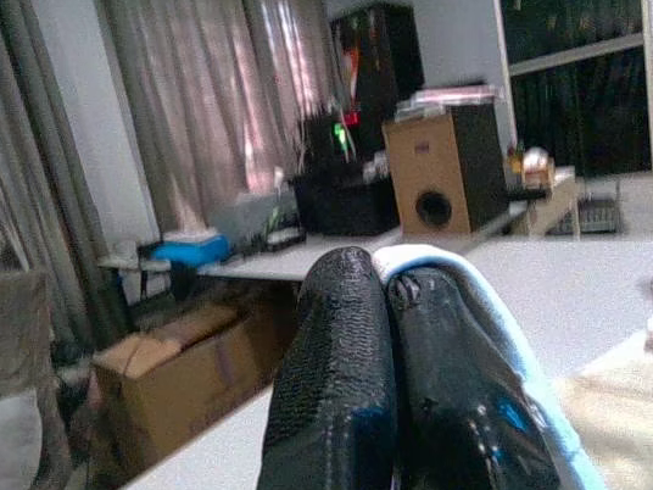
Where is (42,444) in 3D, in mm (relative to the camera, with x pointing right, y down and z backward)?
(-613, 429, -1088)

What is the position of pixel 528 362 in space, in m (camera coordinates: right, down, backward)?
(0.031, 0.018, -0.076)

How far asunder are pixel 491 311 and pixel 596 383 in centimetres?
40.4

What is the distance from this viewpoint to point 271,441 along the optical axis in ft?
0.202

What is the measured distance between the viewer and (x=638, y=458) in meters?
0.326

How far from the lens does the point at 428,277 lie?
80mm

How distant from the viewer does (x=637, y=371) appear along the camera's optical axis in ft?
1.365

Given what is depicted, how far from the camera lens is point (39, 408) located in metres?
1.107

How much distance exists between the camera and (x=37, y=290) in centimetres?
110.4

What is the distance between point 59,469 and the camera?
112.3cm

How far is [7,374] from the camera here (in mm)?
1108

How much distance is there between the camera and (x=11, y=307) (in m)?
1.110

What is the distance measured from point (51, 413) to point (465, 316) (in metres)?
1.261

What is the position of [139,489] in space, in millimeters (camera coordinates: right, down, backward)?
(-214, 279, -577)
